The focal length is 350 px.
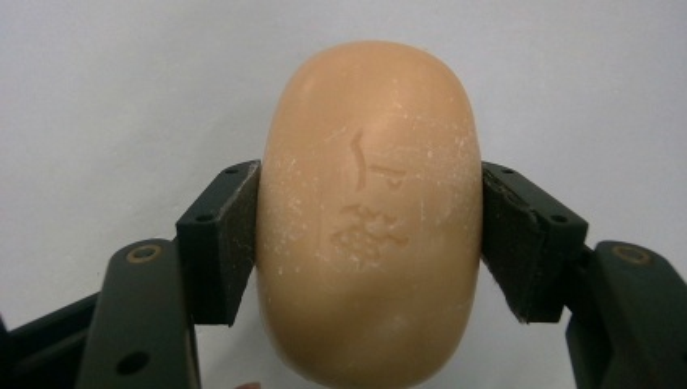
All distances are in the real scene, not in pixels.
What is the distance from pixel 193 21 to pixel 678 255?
219 millimetres

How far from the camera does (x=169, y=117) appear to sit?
0.461ft

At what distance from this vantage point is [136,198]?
0.135 m

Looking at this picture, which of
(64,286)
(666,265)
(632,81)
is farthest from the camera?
(632,81)

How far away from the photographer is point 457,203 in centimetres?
8.5

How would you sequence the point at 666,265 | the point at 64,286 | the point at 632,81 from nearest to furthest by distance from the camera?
the point at 666,265 → the point at 64,286 → the point at 632,81

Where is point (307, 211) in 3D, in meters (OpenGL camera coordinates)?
(-0.008, -0.004, -0.082)

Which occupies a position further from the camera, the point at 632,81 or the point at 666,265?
the point at 632,81

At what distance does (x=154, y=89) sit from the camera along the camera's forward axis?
0.142m

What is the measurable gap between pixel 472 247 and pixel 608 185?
0.306ft

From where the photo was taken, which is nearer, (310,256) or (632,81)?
(310,256)

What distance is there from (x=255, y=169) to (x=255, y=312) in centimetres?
6.0

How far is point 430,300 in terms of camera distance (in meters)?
0.081

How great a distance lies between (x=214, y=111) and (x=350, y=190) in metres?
0.088

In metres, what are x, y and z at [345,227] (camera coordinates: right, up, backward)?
(0.001, -0.008, -0.079)

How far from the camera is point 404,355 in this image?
0.271 ft

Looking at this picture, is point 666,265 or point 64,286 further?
point 64,286

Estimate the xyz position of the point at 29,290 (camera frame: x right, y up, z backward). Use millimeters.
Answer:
(-115, -36, -128)

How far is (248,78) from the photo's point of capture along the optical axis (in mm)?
144

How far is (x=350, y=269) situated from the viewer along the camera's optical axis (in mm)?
78

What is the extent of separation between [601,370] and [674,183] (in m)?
0.126

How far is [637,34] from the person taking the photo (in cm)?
15.3

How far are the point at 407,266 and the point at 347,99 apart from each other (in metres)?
0.043
